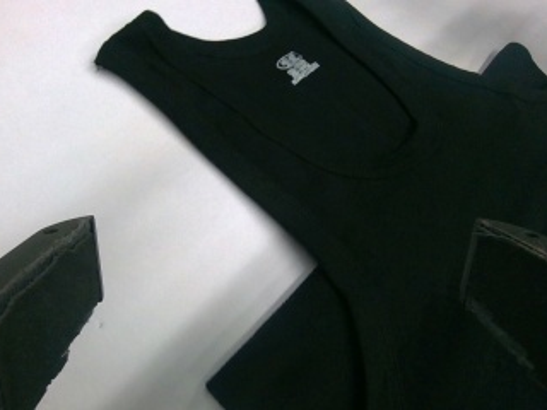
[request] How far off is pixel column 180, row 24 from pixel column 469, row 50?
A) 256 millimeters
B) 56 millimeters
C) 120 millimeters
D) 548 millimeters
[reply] A
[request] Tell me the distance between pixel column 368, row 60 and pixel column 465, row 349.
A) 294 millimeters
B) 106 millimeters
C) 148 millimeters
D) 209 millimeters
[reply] D
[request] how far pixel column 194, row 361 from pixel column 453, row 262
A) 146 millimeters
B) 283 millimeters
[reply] A
